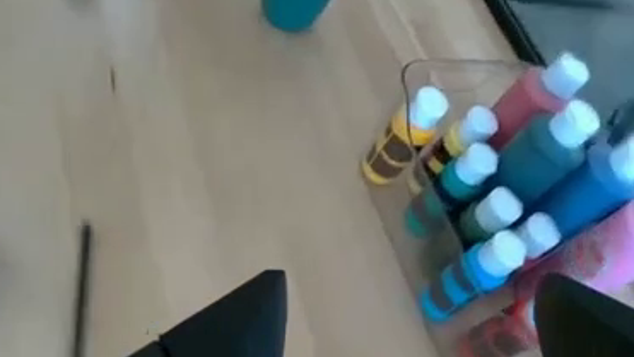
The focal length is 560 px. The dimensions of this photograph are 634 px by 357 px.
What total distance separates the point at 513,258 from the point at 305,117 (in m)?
0.231

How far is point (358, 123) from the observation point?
0.528 meters

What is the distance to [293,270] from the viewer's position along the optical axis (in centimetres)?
42.1

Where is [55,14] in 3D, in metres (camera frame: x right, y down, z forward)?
(-0.211, -0.133, 0.475)

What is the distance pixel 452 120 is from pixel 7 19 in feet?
1.208

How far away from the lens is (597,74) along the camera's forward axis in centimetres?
241.4

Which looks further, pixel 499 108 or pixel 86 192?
pixel 499 108

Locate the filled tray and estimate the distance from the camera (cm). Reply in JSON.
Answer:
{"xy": [530, 205], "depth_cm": 42.3}

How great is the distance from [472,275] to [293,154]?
18.5 centimetres

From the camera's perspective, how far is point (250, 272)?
0.408 meters

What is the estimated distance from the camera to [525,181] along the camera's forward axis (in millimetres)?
400

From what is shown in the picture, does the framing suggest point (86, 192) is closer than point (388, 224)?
Yes

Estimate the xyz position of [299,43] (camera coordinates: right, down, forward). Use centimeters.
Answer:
(-1.5, -13.3, 55.9)

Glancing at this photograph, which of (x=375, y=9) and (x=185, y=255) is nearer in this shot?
(x=185, y=255)

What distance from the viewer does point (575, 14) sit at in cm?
264.1

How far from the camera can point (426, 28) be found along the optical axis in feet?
2.134

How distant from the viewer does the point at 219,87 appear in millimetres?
492

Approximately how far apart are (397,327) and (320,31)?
0.314 metres
